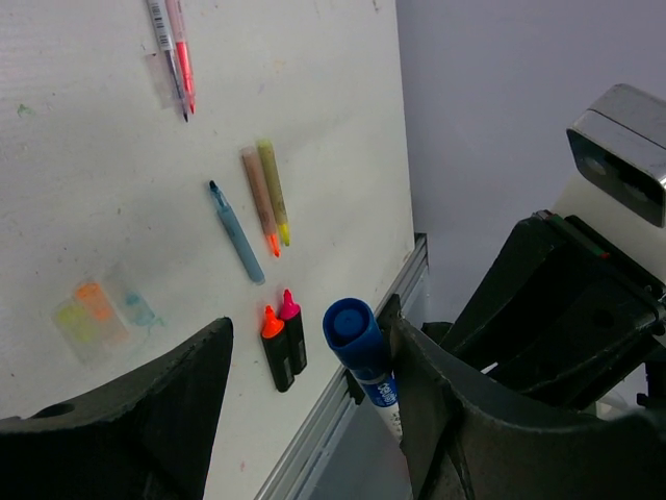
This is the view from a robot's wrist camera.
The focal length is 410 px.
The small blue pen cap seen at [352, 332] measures 1.6 cm across.
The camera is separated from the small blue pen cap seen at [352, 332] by 12.7 cm.
